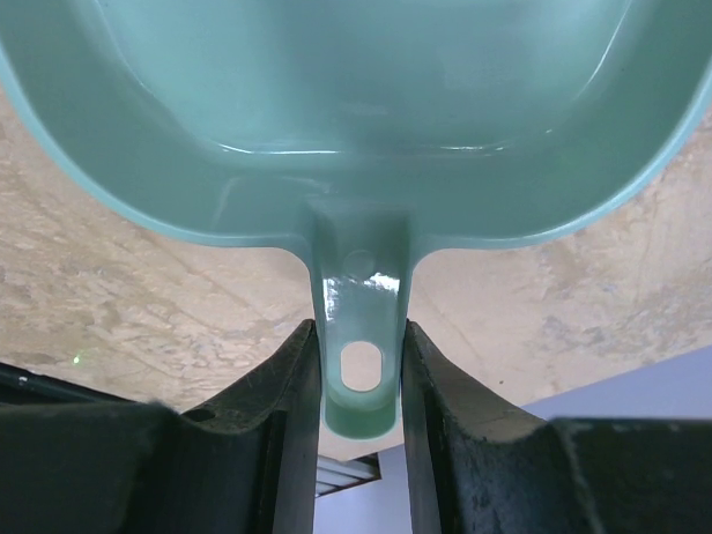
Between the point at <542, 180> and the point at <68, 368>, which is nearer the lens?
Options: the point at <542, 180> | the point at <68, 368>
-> the point at <542, 180>
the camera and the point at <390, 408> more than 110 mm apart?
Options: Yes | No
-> Yes
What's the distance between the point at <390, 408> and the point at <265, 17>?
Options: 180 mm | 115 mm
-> 115 mm
